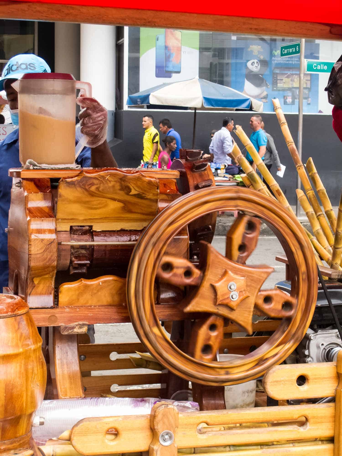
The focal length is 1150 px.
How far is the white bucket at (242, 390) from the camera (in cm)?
327.1
